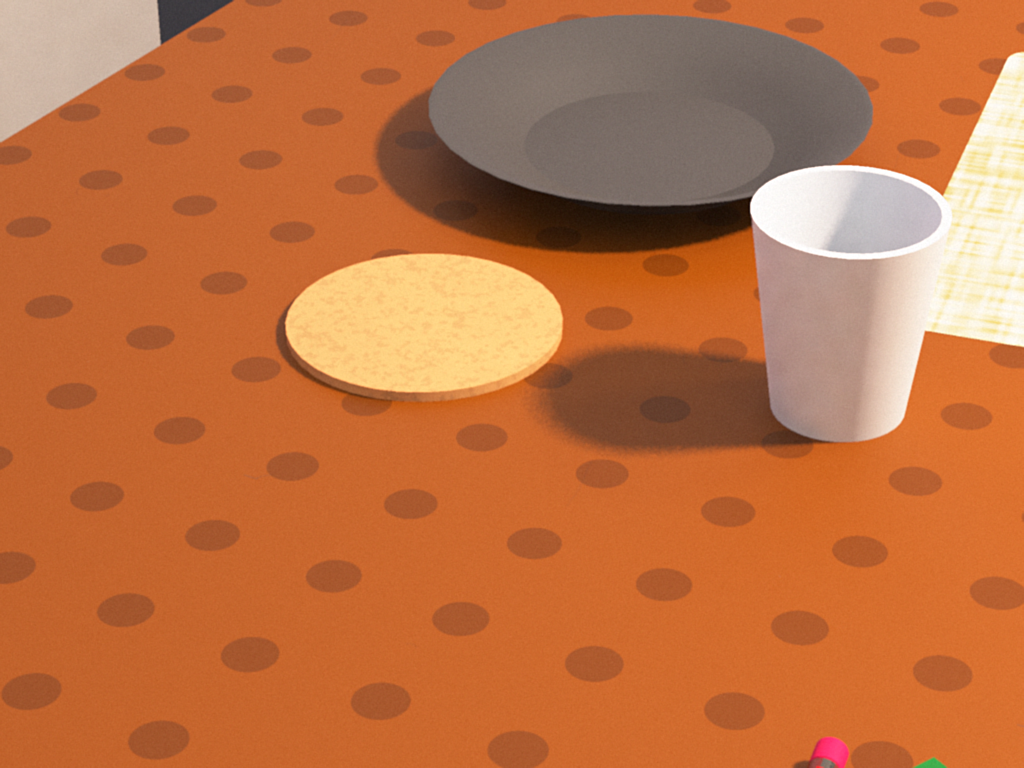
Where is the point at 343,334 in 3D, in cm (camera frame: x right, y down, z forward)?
(-6.2, -1.8, 97.2)

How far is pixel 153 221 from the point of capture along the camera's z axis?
105.8 cm

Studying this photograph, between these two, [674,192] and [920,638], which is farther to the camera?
[674,192]

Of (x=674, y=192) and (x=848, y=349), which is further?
(x=674, y=192)

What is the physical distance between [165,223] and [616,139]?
19.5 cm

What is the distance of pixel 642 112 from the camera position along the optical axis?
1.13 m

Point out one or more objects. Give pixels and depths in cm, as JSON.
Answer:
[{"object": "cup", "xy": [845, 302], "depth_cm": 87.7}]

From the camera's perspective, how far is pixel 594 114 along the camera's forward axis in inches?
44.53

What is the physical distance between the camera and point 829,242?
3.054ft

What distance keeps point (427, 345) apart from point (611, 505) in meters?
0.12

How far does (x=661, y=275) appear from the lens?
3.337 ft

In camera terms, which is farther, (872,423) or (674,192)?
(674,192)

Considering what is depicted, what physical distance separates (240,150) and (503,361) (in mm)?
213

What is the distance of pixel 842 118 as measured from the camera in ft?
3.59

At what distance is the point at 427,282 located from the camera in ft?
3.30

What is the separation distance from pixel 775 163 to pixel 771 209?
179 mm

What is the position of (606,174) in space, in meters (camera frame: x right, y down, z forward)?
(0.039, -0.086, 1.082)

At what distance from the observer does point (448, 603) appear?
2.739ft
